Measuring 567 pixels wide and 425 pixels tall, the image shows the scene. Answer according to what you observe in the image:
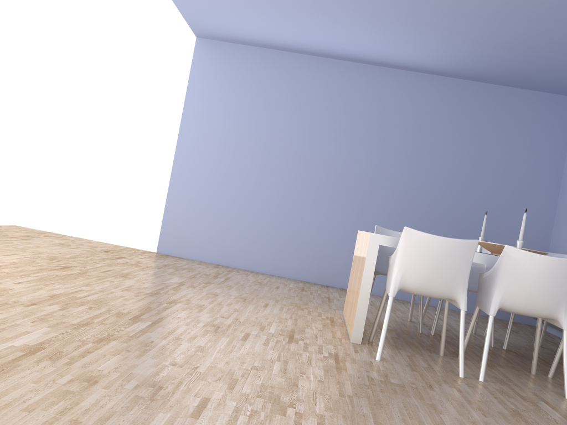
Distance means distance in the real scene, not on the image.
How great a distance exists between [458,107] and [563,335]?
3.56 meters

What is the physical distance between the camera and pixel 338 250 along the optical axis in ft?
19.3

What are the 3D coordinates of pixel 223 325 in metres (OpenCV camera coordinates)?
(-0.37, 0.69, 3.00)

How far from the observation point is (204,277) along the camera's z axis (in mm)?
4750

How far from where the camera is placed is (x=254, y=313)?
3509 millimetres

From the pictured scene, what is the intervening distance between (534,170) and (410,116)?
1.57 m

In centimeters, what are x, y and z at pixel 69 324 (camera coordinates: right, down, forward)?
(-107, 56, 245)

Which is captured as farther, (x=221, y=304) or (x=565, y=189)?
(x=565, y=189)

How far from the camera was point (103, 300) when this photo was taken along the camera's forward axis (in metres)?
3.06

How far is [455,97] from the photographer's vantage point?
19.0 feet

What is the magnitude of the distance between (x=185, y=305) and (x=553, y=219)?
4.51 metres

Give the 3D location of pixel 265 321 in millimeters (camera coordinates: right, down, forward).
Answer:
(-121, 736, 3304)

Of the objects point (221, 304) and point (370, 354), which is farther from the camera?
point (221, 304)

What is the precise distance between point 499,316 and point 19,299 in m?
5.03

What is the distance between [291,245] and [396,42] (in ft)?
8.34

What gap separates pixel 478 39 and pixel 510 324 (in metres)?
2.62

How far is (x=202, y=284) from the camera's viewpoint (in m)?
4.34

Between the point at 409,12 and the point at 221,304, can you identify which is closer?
the point at 221,304

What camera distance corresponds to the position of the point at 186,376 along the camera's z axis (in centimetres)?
202

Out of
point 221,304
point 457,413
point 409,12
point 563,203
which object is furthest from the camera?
point 563,203

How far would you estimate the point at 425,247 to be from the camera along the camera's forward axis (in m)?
2.86

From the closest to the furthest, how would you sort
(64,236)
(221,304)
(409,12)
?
(221,304) < (409,12) < (64,236)

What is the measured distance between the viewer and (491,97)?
5.78 meters
